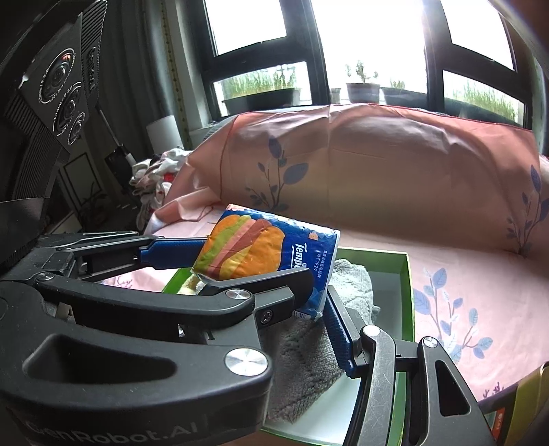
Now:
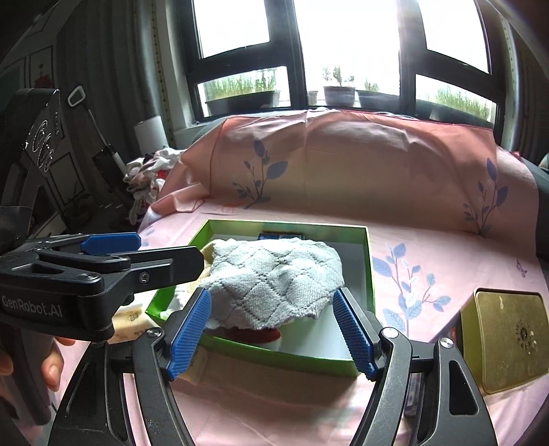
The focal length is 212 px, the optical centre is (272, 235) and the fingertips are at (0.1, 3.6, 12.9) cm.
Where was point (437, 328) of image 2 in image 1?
[475, 380]
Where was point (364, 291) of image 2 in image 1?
[399, 333]
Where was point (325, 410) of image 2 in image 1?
out of view
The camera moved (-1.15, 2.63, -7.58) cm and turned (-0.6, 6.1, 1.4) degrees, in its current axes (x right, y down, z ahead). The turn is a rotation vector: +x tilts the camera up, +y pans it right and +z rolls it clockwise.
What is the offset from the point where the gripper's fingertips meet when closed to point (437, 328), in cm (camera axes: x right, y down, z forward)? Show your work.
Same point in image 1: (475, 380)
Lens distortion: too large to triangulate
Estimated depth ≈ 21.0 cm
Right of the camera ≈ 23.3 cm
Down from the camera ≈ 13.3 cm
Offset = (right, down, depth) − fingertips = (23.3, 13.3, 21.0) − (0.1, 3.6, 12.9) = (23.2, 9.7, 8.1) cm
Between the fingers? no
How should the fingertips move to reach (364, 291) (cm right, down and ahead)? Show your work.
Same point in image 1: (399, 333)
Lens distortion: too large to triangulate
Estimated depth ≈ 25.7 cm
Right of the camera ≈ 12.3 cm
Down from the camera ≈ 7.5 cm
Offset = (right, down, depth) − fingertips = (12.3, 7.5, 25.7) − (0.1, 3.6, 12.9) = (12.2, 3.9, 12.8) cm
Between the fingers? no
